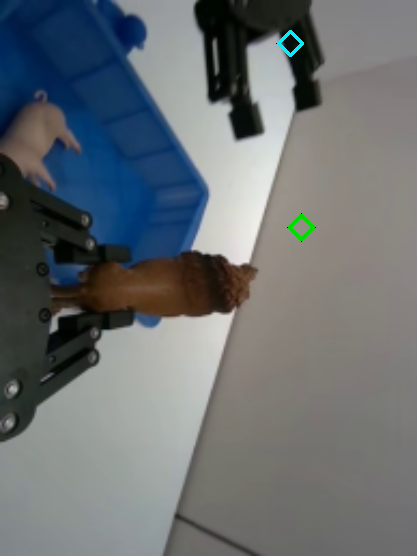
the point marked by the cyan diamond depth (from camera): 235 mm
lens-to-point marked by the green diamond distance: 645 mm
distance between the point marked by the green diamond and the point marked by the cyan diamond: 432 mm
